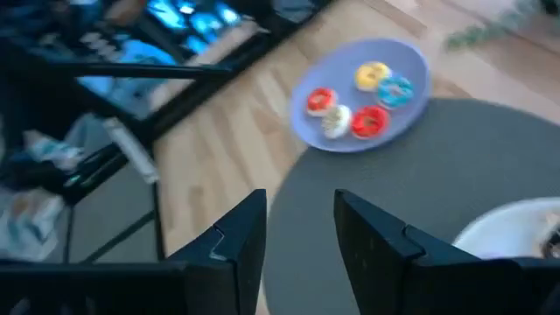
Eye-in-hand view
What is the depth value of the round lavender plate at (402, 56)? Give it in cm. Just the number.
39.5
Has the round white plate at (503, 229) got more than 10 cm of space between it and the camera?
yes
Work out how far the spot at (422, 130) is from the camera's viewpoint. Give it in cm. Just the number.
35.1
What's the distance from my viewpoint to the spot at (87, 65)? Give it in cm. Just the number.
48.5
